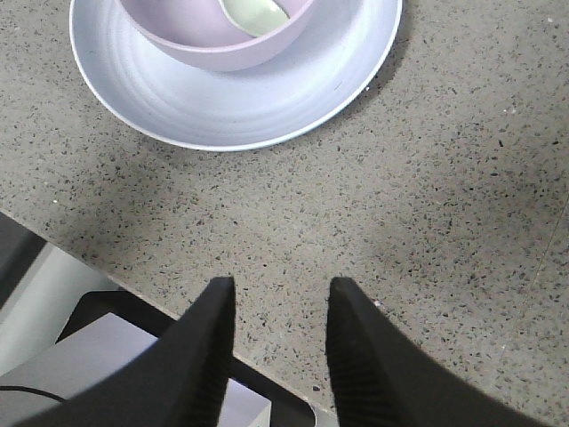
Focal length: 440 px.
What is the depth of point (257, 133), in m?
0.27
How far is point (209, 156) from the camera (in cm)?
28.9
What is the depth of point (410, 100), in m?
0.29
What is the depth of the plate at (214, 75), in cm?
27.5
